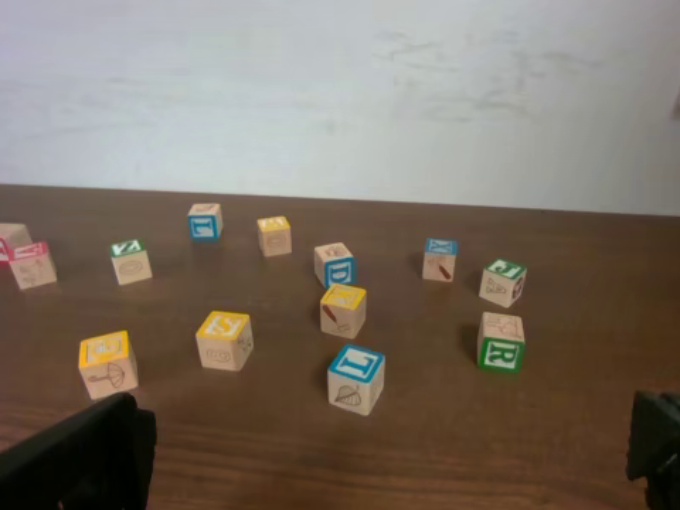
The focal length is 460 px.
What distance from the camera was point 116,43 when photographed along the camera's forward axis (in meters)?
0.56

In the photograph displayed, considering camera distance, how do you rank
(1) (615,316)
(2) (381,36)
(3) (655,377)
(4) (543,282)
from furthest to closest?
1. (2) (381,36)
2. (4) (543,282)
3. (1) (615,316)
4. (3) (655,377)

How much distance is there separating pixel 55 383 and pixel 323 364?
19.3 centimetres

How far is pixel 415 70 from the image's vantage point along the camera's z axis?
53.7 cm

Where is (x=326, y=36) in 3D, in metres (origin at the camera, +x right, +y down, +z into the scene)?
(-0.015, -0.253, 0.532)

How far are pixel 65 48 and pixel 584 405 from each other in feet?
2.20

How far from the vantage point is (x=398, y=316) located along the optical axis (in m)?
0.40

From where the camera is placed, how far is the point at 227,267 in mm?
478

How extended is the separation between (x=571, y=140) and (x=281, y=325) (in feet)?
1.39

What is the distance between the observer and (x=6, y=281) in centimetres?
45.8

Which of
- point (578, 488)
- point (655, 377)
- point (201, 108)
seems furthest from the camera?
point (201, 108)

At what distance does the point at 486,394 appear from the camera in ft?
1.06

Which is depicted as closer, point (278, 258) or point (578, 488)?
point (578, 488)

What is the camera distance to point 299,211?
0.60 metres

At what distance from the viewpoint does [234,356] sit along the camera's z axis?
34.0 centimetres

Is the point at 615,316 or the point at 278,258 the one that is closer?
the point at 615,316

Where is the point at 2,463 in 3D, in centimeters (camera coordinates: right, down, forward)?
(-4.6, 2.9, 6.6)

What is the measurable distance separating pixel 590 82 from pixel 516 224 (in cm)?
18.4

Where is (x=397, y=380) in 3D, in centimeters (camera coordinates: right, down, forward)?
(4.2, 9.2, 33.6)

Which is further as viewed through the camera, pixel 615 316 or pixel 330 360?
pixel 615 316

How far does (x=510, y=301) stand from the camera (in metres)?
0.41

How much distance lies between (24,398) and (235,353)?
145 millimetres

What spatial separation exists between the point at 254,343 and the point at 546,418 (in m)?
0.22
